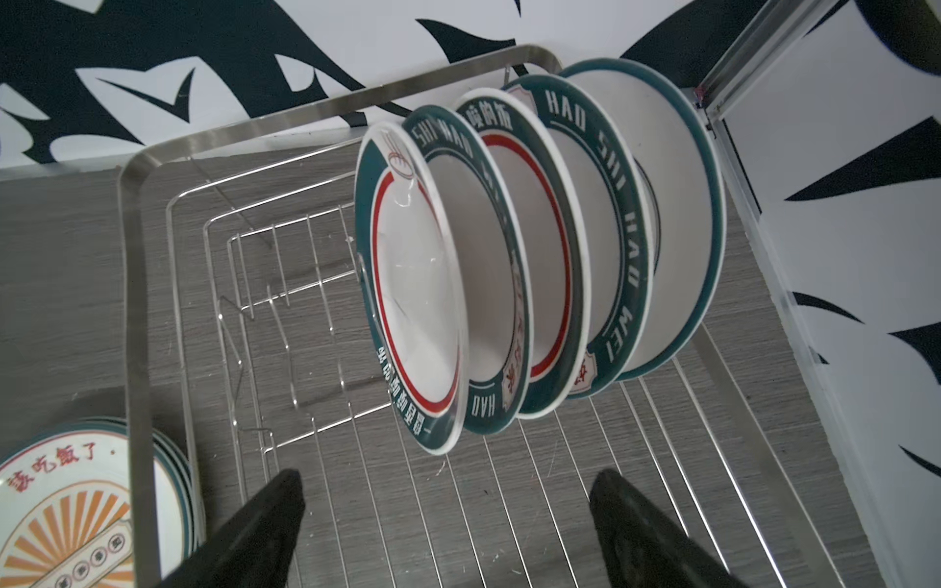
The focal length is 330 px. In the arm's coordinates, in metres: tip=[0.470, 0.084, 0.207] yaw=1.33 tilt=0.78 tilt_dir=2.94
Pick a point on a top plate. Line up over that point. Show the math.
Top plate: pixel (436, 407)
Going straight down, the gripper lands at: (451, 455)
Error right in the picture ≈ -0.010 m
Error up in the picture ≈ 0.021 m
Picture right, in the arm's axes = (cos(yaw), sin(yaw)) = (cos(1.33), sin(1.33)) = (0.238, 0.971)
Picture up, in the arm's axes = (-sin(yaw), cos(yaw)) = (-0.971, 0.238)
Move = error right · picture right + error up · picture up = -0.010 · (0.238, 0.971) + 0.021 · (-0.971, 0.238) = (-0.023, -0.005) m
New position = tip + move = (0.470, 0.084) + (-0.023, -0.005) = (0.447, 0.079) m
Distance to move = √((-0.023)² + (-0.005)²) = 0.024 m
Lined up to begin with (within 0.02 m)? 0.024 ≥ 0.02, so no
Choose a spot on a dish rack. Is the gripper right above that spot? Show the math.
Dish rack: pixel (413, 519)
Going straight down, the gripper lands at: (451, 455)
Error right in the picture ≈ -0.032 m
Error up in the picture ≈ -0.056 m
Picture right, in the arm's axes = (cos(yaw), sin(yaw)) = (cos(1.33), sin(1.33)) = (0.238, 0.971)
Picture up, in the arm's axes = (-sin(yaw), cos(yaw)) = (-0.971, 0.238)
Move = error right · picture right + error up · picture up = -0.032 · (0.238, 0.971) + (-0.056) · (-0.971, 0.238) = (0.047, -0.044) m
New position = tip + move = (0.470, 0.084) + (0.047, -0.044) = (0.517, 0.040) m
Distance to move = √(0.047² + (-0.044)²) = 0.064 m
Lined up (within 0.02 m)? 0.064 ≥ 0.02, so no
